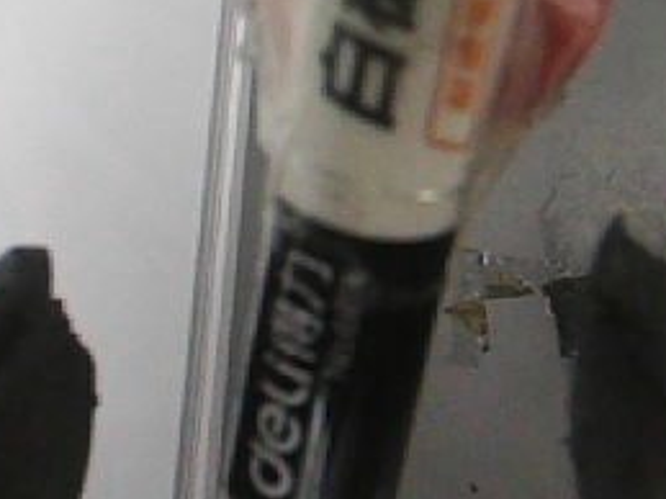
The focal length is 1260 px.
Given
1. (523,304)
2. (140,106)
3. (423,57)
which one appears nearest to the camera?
(423,57)

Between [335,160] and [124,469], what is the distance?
32.8 cm

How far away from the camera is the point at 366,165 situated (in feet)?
0.295

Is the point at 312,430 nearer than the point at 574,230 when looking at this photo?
Yes

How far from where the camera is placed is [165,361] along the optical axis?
420 mm

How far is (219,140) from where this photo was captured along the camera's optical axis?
0.445 m

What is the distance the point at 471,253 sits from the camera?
115.7cm

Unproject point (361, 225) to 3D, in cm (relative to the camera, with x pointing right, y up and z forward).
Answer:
(0.2, 0.2, 9.2)

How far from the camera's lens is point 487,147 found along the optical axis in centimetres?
9.5

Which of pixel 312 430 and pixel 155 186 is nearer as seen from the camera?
pixel 312 430

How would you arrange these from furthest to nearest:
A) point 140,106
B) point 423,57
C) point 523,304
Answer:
point 523,304, point 140,106, point 423,57

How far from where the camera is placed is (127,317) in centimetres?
40.7

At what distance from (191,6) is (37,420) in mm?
350

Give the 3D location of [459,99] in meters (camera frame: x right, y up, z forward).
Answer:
(0.009, 0.011, 0.088)

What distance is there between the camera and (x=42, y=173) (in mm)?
382

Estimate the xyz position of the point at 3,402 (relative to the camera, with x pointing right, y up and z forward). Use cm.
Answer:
(-2.5, -1.1, 9.8)

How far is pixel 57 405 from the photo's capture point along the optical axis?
0.110 metres

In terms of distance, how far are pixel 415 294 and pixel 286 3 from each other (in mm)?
24

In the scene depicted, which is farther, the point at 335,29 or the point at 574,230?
the point at 574,230

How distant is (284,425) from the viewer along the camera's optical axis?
0.334 feet

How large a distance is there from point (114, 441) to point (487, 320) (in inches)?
29.81

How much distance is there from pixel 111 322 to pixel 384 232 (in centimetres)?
31.9
